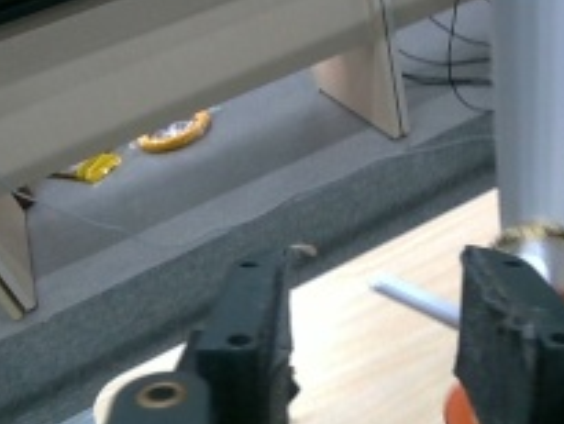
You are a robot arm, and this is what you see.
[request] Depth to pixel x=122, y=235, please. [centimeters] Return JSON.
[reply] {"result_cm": 184.1}
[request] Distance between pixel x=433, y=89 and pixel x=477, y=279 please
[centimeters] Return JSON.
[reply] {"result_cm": 206.1}
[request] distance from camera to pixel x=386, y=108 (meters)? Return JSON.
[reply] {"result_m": 1.837}
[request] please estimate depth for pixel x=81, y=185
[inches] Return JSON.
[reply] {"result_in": 85.8}
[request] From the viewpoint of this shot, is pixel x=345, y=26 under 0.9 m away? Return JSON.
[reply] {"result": false}
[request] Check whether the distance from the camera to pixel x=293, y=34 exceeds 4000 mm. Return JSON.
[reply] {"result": false}
